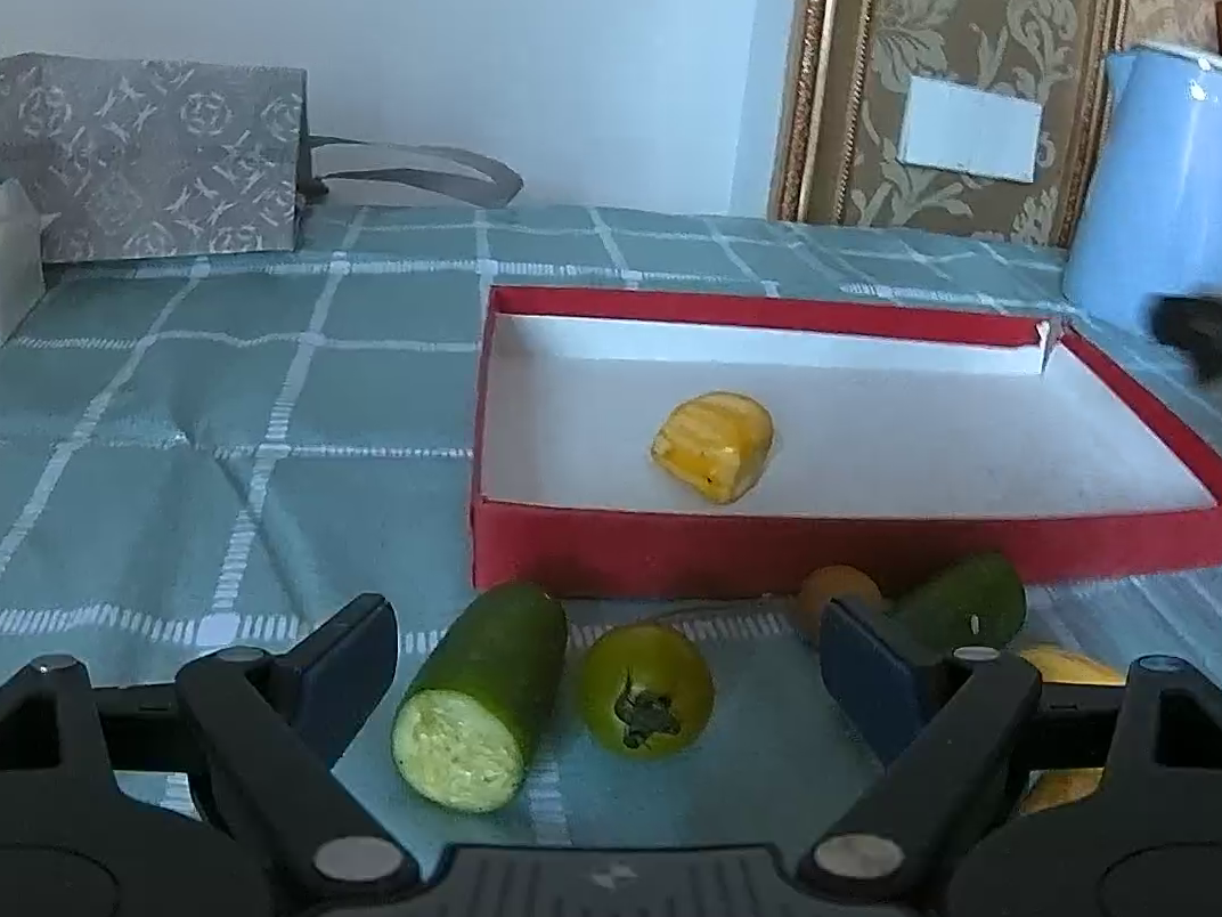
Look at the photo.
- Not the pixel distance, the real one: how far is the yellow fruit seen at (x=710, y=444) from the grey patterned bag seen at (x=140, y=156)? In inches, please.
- 16 in.
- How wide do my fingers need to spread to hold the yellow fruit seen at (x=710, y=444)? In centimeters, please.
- 4 cm.
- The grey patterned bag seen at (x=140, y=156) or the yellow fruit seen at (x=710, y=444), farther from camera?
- The grey patterned bag.
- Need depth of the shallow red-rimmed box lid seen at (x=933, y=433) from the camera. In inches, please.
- 15 in.
